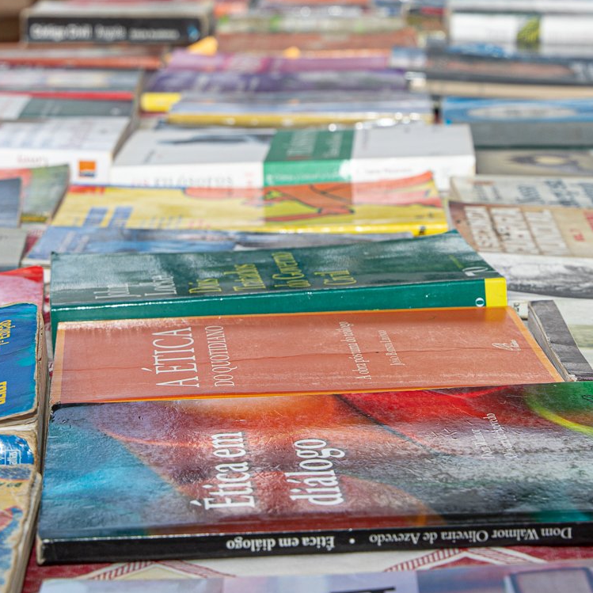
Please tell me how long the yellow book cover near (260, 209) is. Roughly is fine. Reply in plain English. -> 209 millimetres, roughly.
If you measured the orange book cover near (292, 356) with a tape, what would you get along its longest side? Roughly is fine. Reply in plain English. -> Approximately 210 millimetres.
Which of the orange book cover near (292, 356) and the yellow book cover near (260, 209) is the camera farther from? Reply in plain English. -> That would be the yellow book cover.
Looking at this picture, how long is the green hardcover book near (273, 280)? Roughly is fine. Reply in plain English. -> It measures roughly 207 millimetres.
